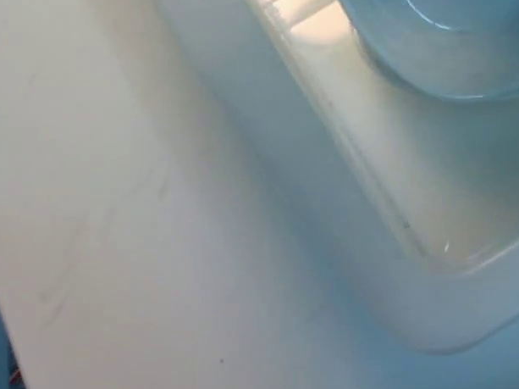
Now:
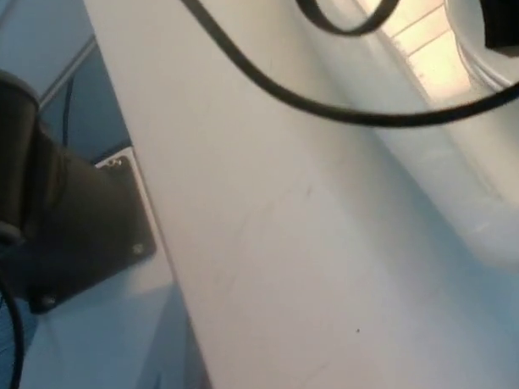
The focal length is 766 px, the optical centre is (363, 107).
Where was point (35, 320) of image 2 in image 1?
out of view
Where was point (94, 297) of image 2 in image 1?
out of view
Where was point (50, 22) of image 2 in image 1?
out of view
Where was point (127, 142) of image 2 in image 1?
out of view
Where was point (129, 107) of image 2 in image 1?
out of view
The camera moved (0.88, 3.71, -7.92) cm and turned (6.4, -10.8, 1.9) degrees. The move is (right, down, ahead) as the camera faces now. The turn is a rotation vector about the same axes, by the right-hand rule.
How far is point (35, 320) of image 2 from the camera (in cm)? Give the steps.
Match in image 1: out of view, so can't triangulate
Estimated depth ≈ 52.9 cm
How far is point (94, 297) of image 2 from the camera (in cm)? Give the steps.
Match in image 1: out of view, so can't triangulate
Estimated depth ≈ 51.5 cm
